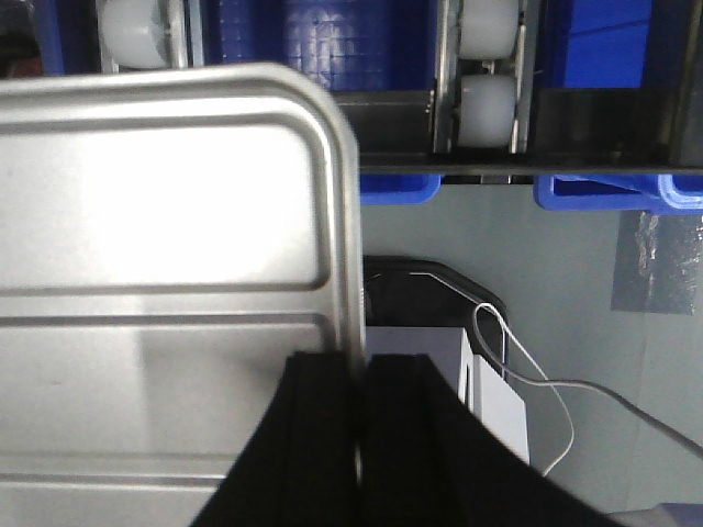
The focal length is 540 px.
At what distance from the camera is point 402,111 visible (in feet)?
0.729

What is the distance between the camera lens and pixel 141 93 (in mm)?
121

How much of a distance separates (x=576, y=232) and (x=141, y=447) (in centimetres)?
92.2

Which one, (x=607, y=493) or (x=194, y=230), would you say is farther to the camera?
(x=607, y=493)

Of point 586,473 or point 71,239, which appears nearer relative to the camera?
point 71,239

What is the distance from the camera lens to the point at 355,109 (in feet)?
0.728

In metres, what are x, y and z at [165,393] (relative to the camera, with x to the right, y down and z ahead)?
(-0.051, 0.041, 0.150)

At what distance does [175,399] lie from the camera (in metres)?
0.150

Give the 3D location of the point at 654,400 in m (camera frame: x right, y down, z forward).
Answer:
(0.574, 0.292, 1.033)

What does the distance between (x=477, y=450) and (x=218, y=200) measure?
0.082 m

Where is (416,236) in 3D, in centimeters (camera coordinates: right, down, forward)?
(11.5, -1.7, 94.7)

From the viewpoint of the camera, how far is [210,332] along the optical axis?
14.2 centimetres

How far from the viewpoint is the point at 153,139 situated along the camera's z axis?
0.128 m

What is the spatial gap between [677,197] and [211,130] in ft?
1.055

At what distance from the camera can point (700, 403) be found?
83.5 centimetres

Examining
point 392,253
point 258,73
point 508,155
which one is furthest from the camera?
point 392,253

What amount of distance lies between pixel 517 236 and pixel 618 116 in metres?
0.782

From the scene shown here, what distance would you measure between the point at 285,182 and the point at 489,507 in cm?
8.3

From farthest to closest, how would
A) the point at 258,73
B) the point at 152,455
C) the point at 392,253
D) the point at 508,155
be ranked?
1. the point at 392,253
2. the point at 508,155
3. the point at 152,455
4. the point at 258,73

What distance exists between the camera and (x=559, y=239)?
94.7 cm

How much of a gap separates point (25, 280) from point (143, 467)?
62 millimetres

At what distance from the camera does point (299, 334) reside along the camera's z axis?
136mm

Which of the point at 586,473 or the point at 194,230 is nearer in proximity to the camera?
the point at 194,230
